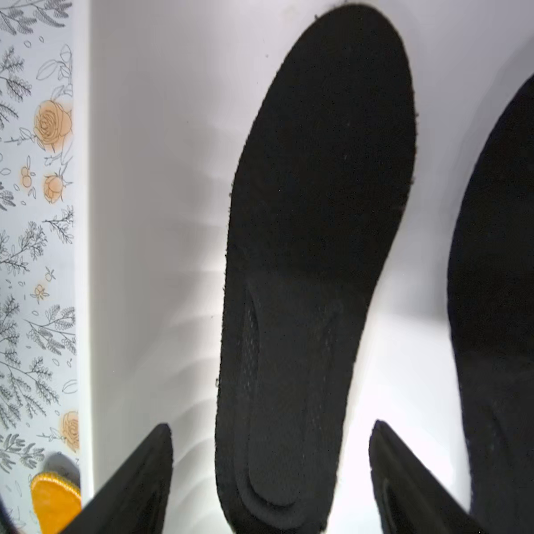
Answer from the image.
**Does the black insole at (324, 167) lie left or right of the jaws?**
Confirmed: right.

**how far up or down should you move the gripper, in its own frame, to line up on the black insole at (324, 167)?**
Move 6.7 centimetres up.

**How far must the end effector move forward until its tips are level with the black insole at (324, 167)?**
6.6 centimetres ahead.

